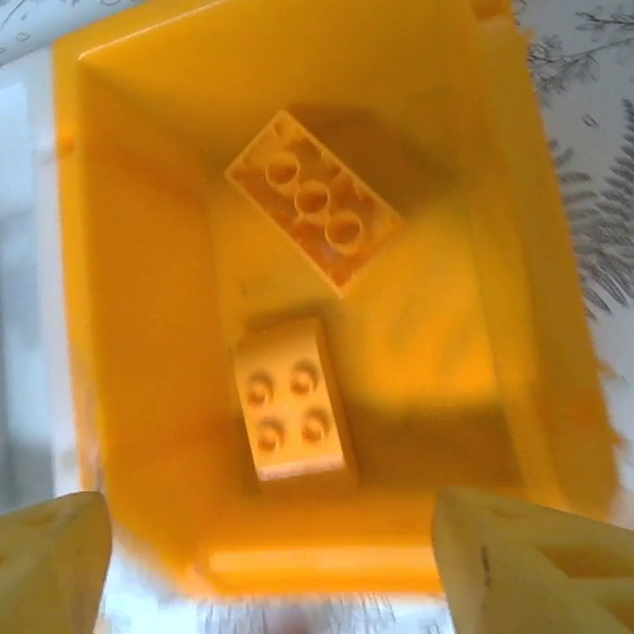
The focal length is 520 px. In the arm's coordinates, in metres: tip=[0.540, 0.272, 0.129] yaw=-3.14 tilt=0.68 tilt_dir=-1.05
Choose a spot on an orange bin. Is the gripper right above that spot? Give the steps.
Orange bin: pixel (539, 304)
Where the gripper would land: (371, 450)
Offset right in the picture ≈ 0.049 m
Offset up in the picture ≈ 0.039 m
Picture right, in the arm's axes = (cos(yaw), sin(yaw)) = (cos(-3.14), sin(-3.14)) = (-1.000, -0.002)
Picture up, in the arm's axes = (-sin(yaw), cos(yaw)) = (0.002, -1.000)
Move = offset right × picture right + offset up × picture up = 0.049 × (-1.000, -0.002) + 0.039 × (0.002, -1.000) = (-0.049, -0.039) m
New position = tip + move = (0.540, 0.272) + (-0.049, -0.039) = (0.491, 0.233) m
Length of the move = √((-0.049)² + (-0.039)²) = 0.063 m
Lined up (within 0.02 m)? 0.063 ≥ 0.02, so no
